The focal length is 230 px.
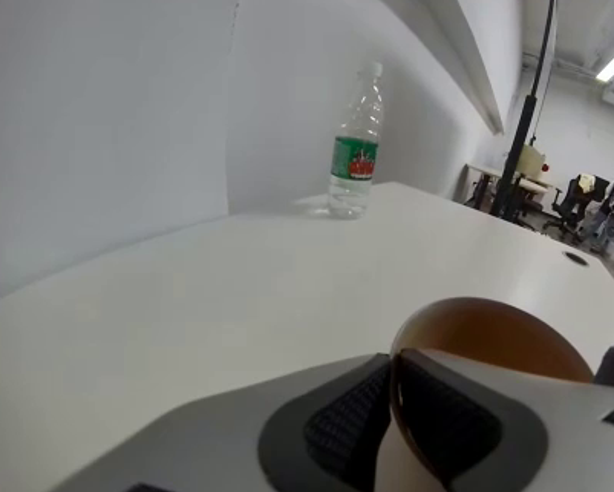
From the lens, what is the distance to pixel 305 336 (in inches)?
6.68

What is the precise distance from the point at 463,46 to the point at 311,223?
1.396 meters

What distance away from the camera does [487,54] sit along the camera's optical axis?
2.894 feet

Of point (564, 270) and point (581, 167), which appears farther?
point (581, 167)

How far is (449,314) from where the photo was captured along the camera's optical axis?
0.406ft

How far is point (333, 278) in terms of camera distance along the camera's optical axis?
0.230 meters

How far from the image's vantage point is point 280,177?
60.6 centimetres

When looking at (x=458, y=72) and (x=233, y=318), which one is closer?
(x=233, y=318)

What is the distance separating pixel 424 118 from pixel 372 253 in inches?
44.04

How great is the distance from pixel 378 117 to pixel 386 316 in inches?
10.47

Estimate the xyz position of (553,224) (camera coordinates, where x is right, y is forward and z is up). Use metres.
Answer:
(3.847, 2.279, 0.347)

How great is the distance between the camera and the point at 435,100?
39.14 inches

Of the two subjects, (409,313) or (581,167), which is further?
(581,167)

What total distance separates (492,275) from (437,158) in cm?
144.9

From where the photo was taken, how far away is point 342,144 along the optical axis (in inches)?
11.86

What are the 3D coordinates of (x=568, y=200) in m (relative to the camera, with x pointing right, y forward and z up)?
(4.030, 2.055, 0.758)

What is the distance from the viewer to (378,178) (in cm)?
93.5

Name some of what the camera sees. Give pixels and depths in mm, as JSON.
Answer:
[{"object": "bowl", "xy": [495, 339], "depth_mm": 114}, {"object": "tabletop", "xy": [186, 301], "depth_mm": 198}]
